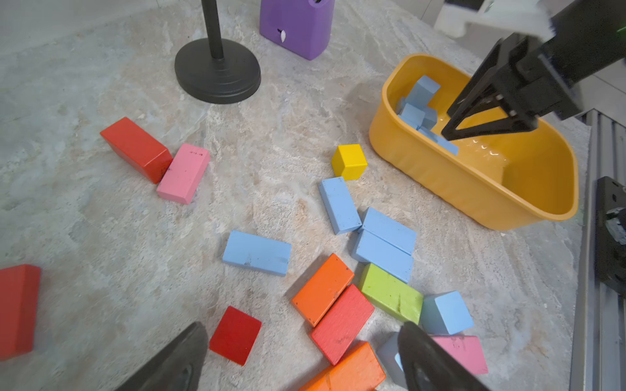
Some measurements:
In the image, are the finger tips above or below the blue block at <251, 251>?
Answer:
below
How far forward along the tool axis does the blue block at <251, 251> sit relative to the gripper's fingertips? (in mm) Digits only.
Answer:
96
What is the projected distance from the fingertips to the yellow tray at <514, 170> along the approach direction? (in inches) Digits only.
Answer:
9.3
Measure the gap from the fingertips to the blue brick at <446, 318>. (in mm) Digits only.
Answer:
162
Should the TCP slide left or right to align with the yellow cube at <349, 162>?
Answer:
right
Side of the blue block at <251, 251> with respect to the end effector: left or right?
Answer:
left
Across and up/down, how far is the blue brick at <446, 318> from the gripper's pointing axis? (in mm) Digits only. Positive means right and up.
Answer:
[123, -82]
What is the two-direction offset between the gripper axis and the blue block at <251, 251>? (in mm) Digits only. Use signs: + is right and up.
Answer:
[-48, -38]
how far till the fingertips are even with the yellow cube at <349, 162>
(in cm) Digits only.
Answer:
17.3
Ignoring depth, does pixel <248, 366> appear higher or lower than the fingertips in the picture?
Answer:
lower
